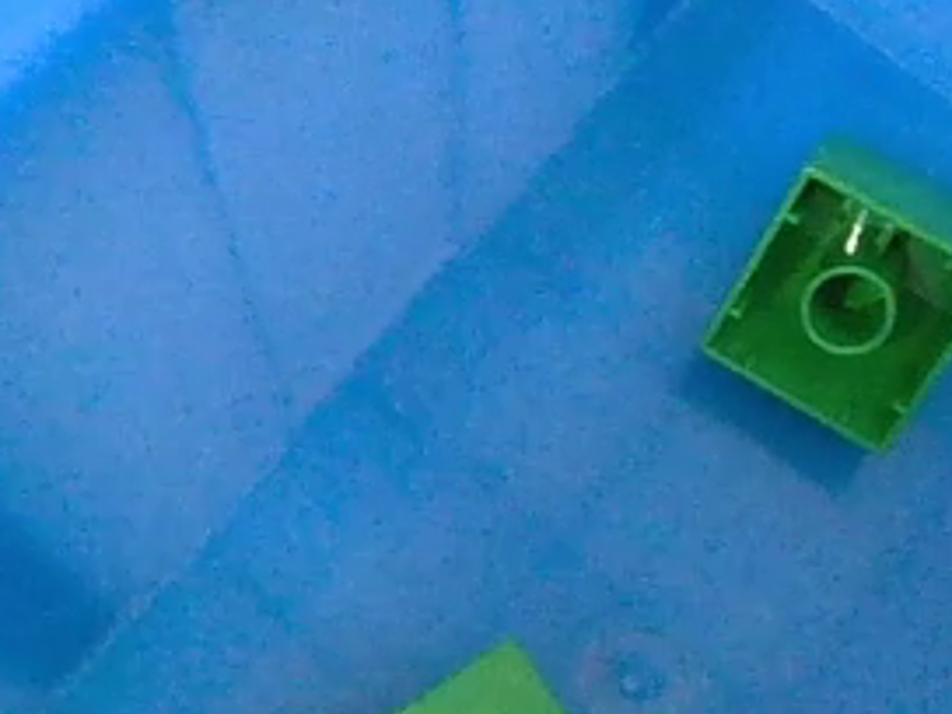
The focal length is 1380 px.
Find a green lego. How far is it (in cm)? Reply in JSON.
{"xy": [876, 271], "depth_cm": 19.5}
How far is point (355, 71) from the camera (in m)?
0.145
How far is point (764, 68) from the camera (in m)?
0.225
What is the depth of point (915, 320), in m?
0.198
